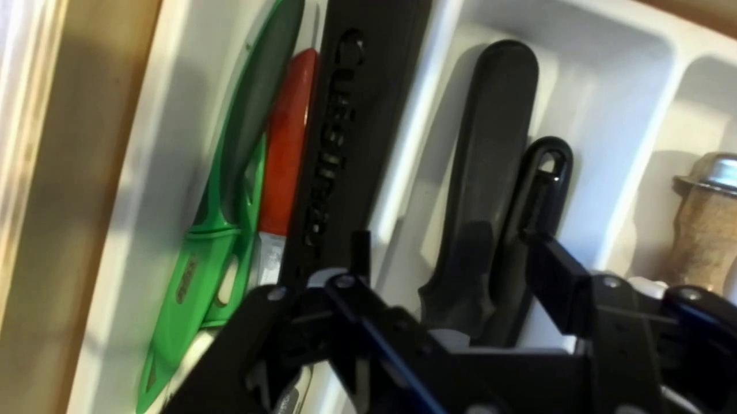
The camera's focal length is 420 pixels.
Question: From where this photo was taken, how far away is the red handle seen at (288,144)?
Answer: Somewhere near 19.5 centimeters.

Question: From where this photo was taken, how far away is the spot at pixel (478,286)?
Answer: Somewhere near 18.7 centimeters.

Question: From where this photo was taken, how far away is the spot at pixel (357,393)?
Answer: Somewhere near 10.8 centimeters.

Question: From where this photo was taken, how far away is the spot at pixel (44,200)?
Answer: Somewhere near 12.2 centimeters.

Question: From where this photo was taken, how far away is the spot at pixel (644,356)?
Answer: Somewhere near 8.5 centimeters.

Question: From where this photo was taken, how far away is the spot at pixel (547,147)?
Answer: Somewhere near 19.6 centimeters.

